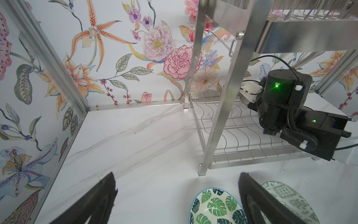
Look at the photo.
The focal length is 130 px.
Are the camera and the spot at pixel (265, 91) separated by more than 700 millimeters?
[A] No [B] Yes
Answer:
[A]
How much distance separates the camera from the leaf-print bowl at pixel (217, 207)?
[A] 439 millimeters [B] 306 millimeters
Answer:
[B]
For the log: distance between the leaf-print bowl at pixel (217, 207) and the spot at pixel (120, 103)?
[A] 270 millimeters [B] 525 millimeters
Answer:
[B]
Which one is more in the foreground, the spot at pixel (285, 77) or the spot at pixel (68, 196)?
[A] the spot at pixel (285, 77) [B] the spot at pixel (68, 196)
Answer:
[A]
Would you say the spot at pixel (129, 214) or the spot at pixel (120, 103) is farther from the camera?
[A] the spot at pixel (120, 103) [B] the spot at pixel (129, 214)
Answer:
[A]
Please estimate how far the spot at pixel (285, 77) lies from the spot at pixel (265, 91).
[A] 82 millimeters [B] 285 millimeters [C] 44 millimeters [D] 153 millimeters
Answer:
[C]
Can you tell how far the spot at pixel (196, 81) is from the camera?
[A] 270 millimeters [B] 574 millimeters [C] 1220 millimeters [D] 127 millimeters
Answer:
[B]
